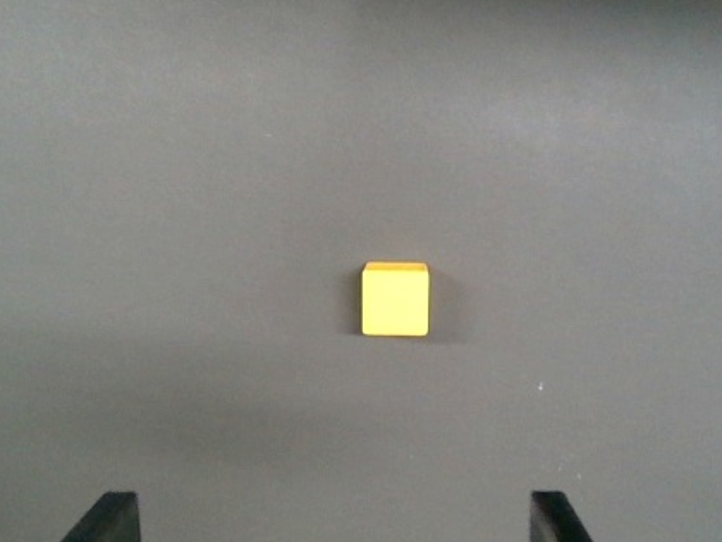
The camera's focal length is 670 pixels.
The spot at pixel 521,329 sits 55.3 centimetres from the camera.
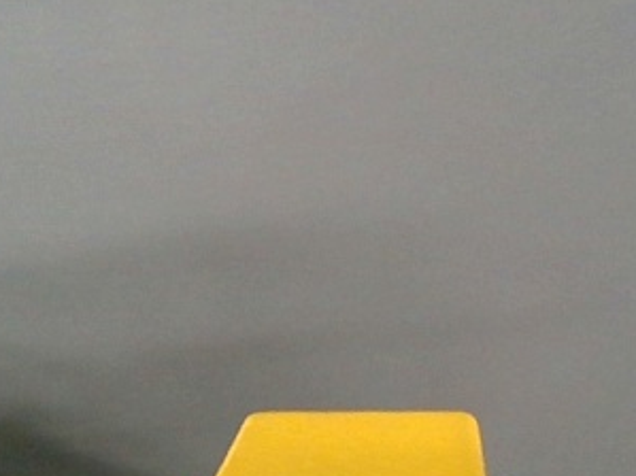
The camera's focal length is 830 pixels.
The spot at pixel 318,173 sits 42.4 centimetres from the camera.
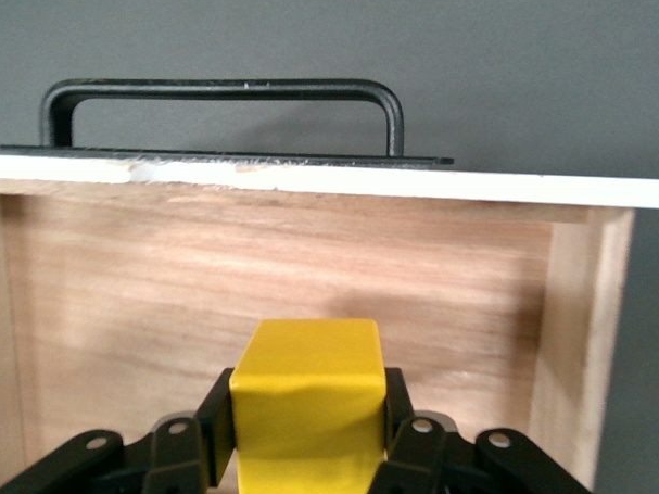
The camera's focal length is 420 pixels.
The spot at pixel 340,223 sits 21.4 centimetres from the camera.
